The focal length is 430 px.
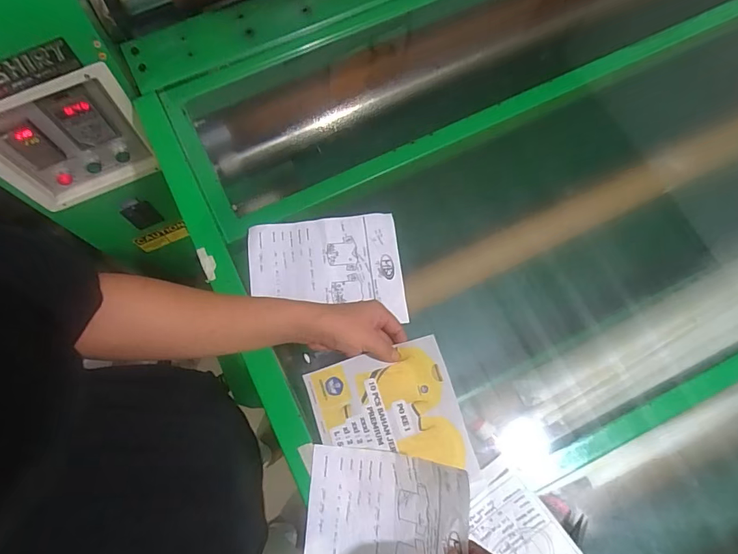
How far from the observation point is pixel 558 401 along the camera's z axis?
869mm

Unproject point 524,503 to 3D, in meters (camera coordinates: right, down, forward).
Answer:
(0.183, 0.270, 0.519)

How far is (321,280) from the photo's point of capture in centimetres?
59.0

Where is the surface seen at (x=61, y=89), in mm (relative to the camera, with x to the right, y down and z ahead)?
(-419, -253, 571)

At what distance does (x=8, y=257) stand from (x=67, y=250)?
2.76 inches

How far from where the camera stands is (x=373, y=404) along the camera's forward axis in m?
0.545

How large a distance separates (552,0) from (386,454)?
92.1 centimetres

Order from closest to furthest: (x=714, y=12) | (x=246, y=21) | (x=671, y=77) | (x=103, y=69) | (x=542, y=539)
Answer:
(x=542, y=539) → (x=103, y=69) → (x=246, y=21) → (x=714, y=12) → (x=671, y=77)

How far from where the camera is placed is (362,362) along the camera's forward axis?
1.802 feet

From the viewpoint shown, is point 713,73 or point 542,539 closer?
point 542,539

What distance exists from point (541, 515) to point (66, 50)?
2.659 ft

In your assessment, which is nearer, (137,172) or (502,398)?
(137,172)

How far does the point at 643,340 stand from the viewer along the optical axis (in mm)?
907

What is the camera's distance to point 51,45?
0.523 meters

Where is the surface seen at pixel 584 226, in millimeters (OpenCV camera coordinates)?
(441, -102, 936)

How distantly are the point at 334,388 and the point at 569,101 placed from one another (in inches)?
24.50

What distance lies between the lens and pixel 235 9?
700mm

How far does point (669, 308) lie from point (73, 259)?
1.100m

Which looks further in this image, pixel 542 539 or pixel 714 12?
pixel 714 12

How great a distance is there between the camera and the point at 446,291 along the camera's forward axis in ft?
2.985

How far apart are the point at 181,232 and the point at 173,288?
2.247ft

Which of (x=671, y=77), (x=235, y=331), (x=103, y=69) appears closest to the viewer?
(x=235, y=331)

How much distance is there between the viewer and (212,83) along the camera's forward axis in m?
0.671
